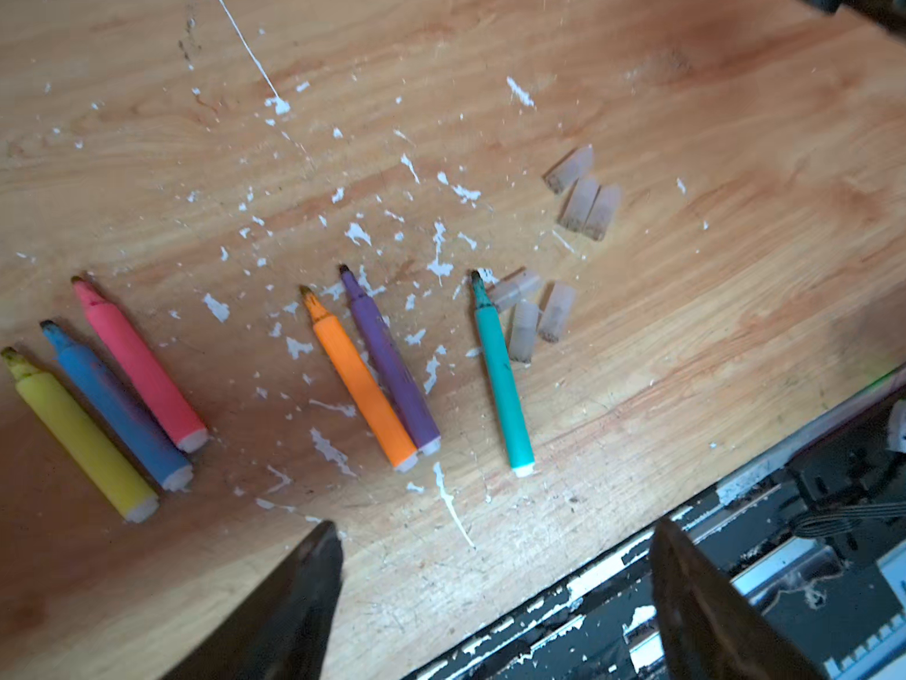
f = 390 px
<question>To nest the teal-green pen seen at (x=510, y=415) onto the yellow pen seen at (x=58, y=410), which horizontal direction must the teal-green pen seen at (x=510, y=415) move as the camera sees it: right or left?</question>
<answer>Left.</answer>
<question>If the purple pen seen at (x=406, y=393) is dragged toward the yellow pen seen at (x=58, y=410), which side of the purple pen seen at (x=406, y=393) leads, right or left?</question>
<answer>Left.</answer>
